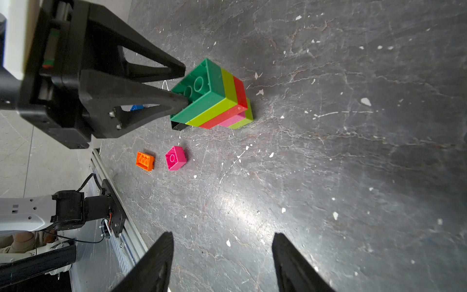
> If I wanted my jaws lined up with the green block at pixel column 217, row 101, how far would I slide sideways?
1.0 centimeters to the left
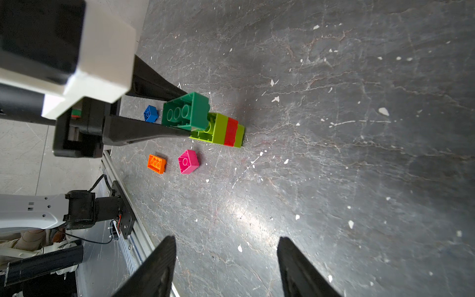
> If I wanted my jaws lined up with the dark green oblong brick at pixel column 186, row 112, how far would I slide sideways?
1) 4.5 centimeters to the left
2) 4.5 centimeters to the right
1
